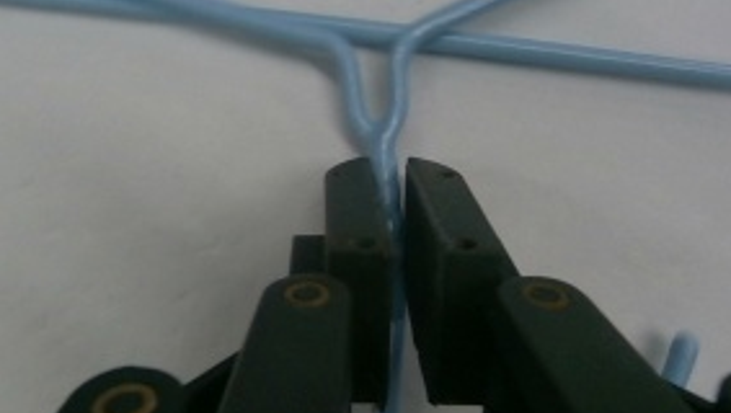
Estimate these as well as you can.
how far away is the point at (608, 16) from the camera in this shot
(Unit: centimetres)

approximately 11.8 cm

Order the point at (192, 104) and the point at (360, 197) by distance to the camera: which is closest?

the point at (360, 197)

Tell me how far into the scene the point at (295, 181) sits, measured from the camera. (Unit: centimetres)

approximately 11.3 cm

Tell me the distance between the point at (295, 181) and the point at (543, 163). (Unit: centimetres)

approximately 5.0 cm

Is the separation between the point at (238, 3) and the camera under 5 cm? Reply YES or NO.

NO

Distance between the point at (192, 104) and the point at (238, 3) please
(Unit: centimetres)

approximately 2.4 cm

Tell me the distance from the viewpoint to the point at (40, 14). (Unit: centimetres)

approximately 11.4 cm

Tell me the distance from the viewpoint to the point at (543, 163). (Unit: centimetres)

approximately 11.5 cm

